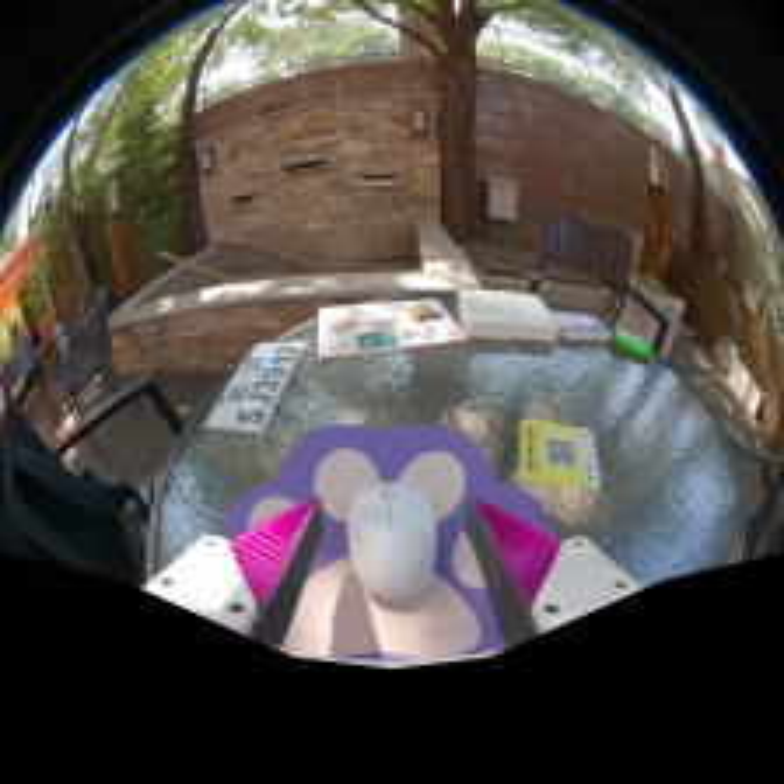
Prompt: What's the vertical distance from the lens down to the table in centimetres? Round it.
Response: The camera is at 23cm.

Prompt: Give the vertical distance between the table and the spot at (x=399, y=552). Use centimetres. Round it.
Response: It's 4cm up.

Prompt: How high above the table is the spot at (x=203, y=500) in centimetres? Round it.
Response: Its height is 0cm.

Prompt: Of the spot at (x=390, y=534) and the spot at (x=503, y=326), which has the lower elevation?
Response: The spot at (x=503, y=326) is lower.

